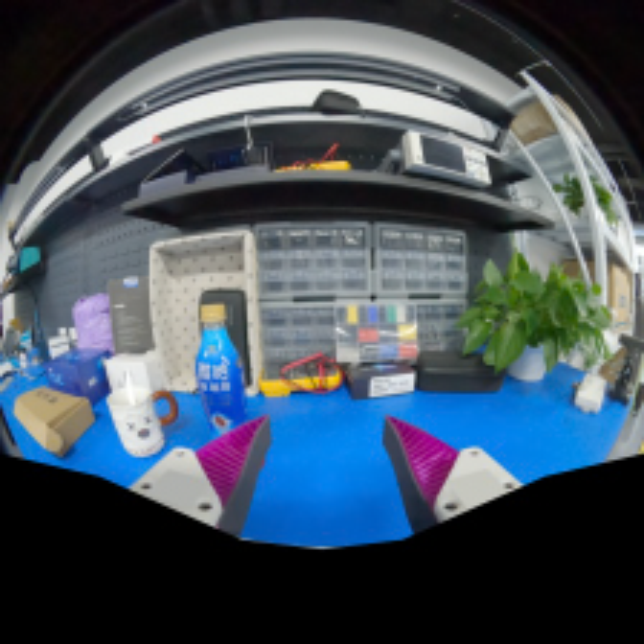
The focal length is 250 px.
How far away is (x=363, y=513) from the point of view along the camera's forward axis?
220 mm

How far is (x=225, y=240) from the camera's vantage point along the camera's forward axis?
492 millimetres

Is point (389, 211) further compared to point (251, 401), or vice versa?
point (389, 211)

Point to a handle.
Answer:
[171,406]

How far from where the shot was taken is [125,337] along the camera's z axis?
49.6cm

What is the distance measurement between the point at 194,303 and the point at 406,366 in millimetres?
530

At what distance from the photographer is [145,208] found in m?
0.431

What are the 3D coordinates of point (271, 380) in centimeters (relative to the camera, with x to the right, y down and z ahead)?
(-11.0, 12.8, 51.7)

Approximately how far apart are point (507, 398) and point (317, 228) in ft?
1.962

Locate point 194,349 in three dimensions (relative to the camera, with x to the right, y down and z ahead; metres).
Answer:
(-0.332, 0.074, 0.581)

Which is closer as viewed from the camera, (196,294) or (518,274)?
(518,274)

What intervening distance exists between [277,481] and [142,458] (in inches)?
8.76

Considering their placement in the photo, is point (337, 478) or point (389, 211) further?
point (389, 211)

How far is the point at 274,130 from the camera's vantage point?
1.678ft

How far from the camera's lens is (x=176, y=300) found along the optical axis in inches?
21.83

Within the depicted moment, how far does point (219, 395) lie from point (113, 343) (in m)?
0.512

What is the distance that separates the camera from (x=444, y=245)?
0.594 meters

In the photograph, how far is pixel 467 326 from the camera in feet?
1.746

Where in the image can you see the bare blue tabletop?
[332,432]
